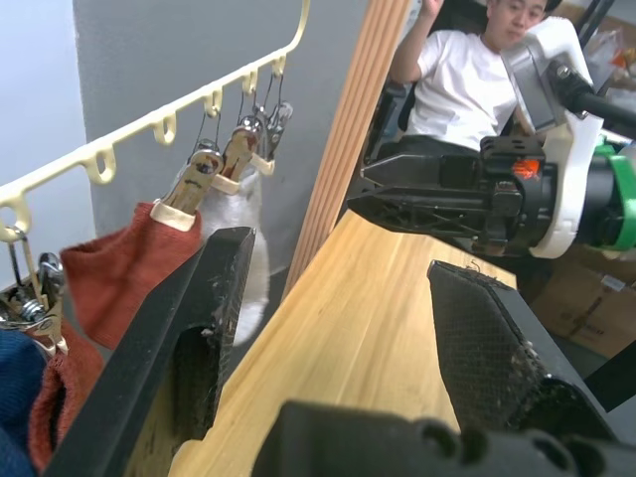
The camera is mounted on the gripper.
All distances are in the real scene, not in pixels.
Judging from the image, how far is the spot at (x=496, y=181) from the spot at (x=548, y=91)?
4.5 centimetres
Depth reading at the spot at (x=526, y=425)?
6.4 centimetres
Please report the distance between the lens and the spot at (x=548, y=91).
16.8 centimetres
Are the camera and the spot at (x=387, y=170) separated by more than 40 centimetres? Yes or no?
no
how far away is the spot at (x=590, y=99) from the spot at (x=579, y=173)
3.6 centimetres
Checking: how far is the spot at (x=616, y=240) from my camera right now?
18.3 centimetres
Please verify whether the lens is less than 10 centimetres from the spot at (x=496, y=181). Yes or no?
no
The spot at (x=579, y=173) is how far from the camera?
17.8 centimetres
